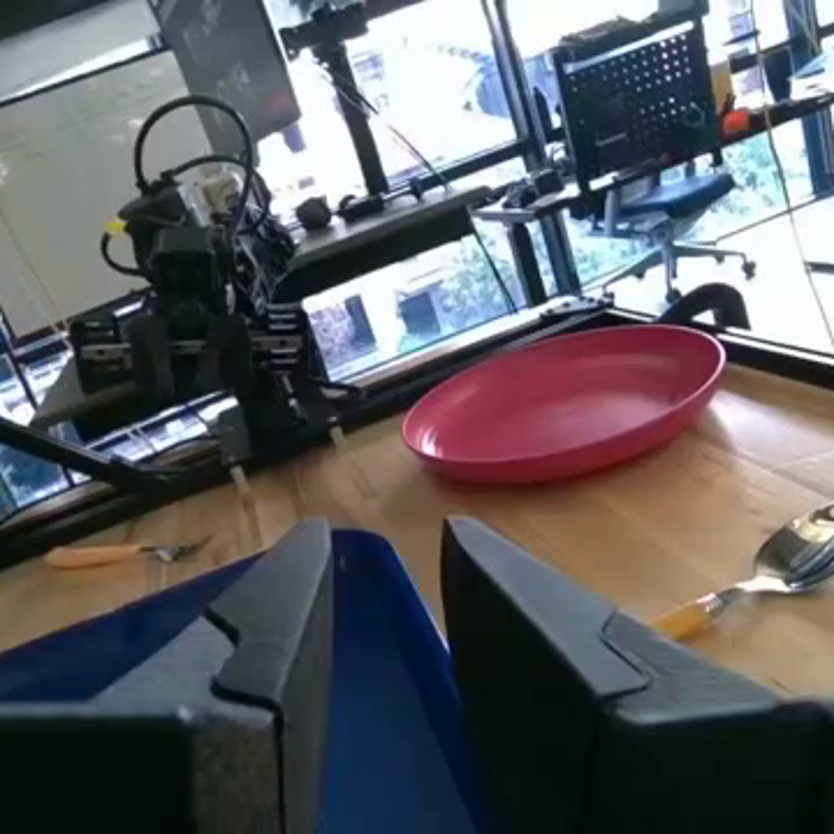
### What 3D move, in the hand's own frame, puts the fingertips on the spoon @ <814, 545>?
Right 0.22 m / down 0.12 m / forward 0.21 m.

